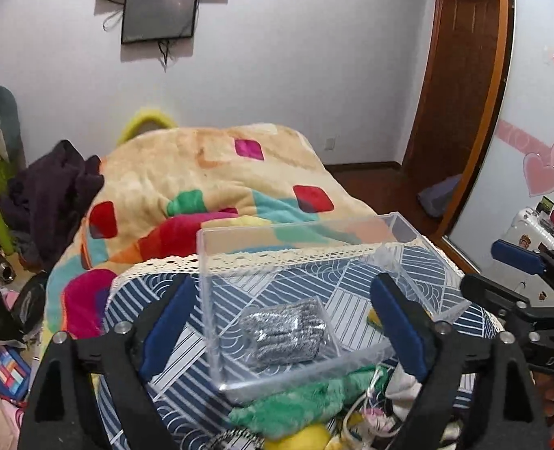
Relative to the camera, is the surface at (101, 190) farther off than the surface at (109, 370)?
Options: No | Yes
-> Yes
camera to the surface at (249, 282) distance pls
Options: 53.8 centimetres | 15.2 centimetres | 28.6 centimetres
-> 28.6 centimetres
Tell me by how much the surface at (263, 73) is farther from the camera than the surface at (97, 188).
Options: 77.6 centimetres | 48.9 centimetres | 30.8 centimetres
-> 77.6 centimetres
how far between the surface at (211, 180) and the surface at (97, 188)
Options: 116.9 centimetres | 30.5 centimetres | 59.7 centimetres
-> 30.5 centimetres
